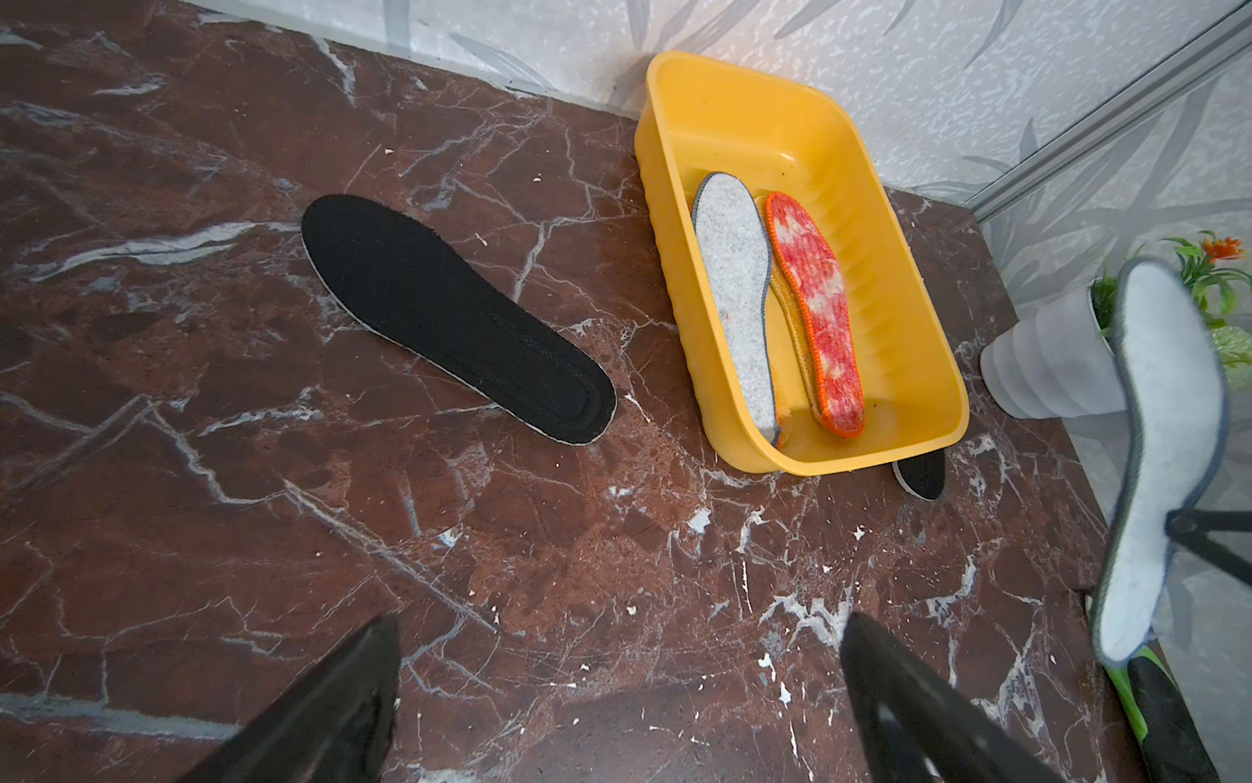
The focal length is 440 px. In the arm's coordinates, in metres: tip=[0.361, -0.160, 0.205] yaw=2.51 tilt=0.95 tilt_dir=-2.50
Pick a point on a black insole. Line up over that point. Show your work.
Black insole: pixel (393, 273)
Going straight down, the gripper lands at: (501, 613)
Offset right in the image ≈ -0.093 m
Offset up in the image ≈ 0.193 m
Image right, in the arm's axes = (cos(yaw), sin(yaw)) = (cos(2.51), sin(2.51)) = (-0.807, 0.590)
Image up, in the arm's axes = (-sin(yaw), cos(yaw)) = (-0.590, -0.807)
Move = offset right × image right + offset up × image up = -0.093 × (-0.807, 0.590) + 0.193 × (-0.590, -0.807) = (-0.039, -0.211) m
Target = tip + move = (0.361, -0.160) + (-0.039, -0.211) = (0.322, -0.371) m
Length of the move = √((-0.039)² + (-0.211)²) = 0.215 m
Lined up before the move (within 0.02 m)? 0.215 ≥ 0.02, so no
